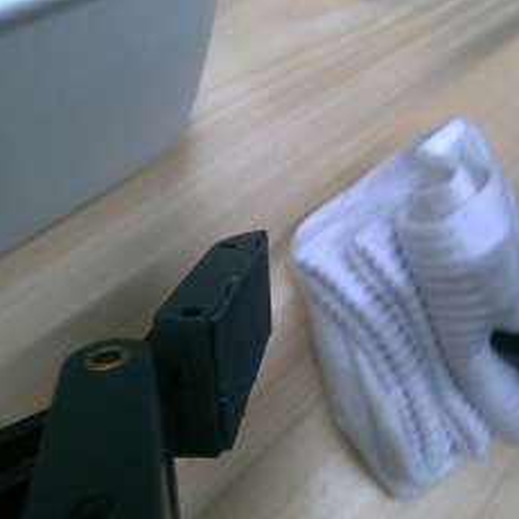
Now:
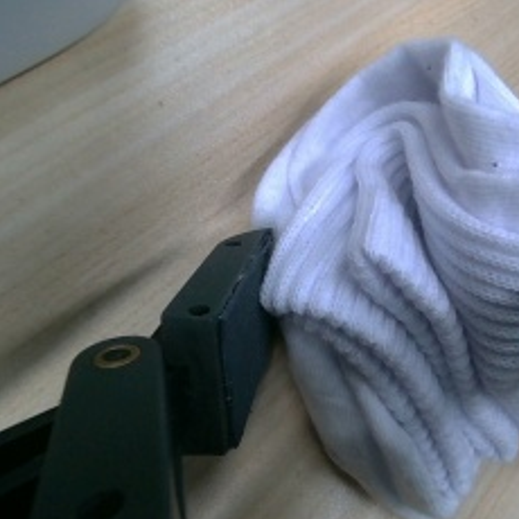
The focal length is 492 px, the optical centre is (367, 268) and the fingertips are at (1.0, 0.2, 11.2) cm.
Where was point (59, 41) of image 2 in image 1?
[129, 168]
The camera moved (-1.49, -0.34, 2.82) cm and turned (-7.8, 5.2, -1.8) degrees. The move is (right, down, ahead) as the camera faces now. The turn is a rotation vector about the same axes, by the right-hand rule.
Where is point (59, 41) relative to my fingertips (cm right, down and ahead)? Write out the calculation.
Match in image 1: (129, 168)
Lens distortion: small
Corrected for the turn = (129, 168) rotated by (7.8, -5.2, 1.8) degrees = (65, 80)
Parallax in y = 80 - 41 = 39 px
Pixels from centre = 80 - 268 = -188 px
Depth = (focal length * move down - pixels from centre * move ahead) / parallax = (492 * (-0.34) - (-188) * 2.82) / 39 = (-167.28 - (-530.16)) / 39 = 362.88 / 39 = 9.3 cm
Right of the camera = (x - centre x) * depth / focal length = (59 - 367) * 9.3 / 492 = -5.8 cm
Down from the camera = (y - centre y) * depth / focal length = (41 - 268) * 9.3 / 492 = -4.3 cm
Offset = (right, down, depth) - fingertips = (-5.8, -4.3, 9.3) - (1.0, 0.2, 11.2) = (-6.8, -4.5, -1.9) cm
Between the fingers? no
